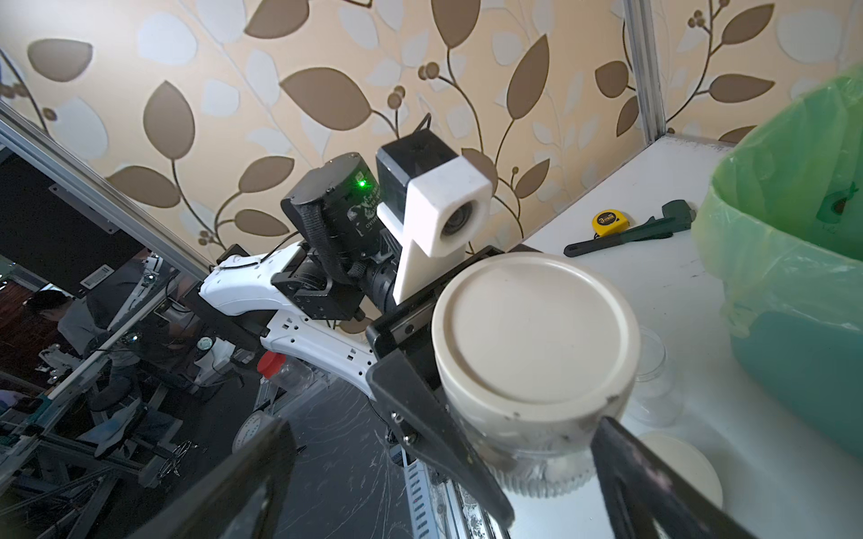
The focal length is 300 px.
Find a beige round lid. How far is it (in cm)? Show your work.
Pixel: (535, 328)
Endpoints: (434, 343), (639, 343)
Span in the image = 639 - 434 = 205 px
Real span ≈ 7.9 cm
Depth = focal length × real span / span in the image = 300 × 7.9 / 205 = 11.6 cm
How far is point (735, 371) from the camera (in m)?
0.38
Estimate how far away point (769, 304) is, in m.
0.21
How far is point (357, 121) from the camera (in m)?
0.61
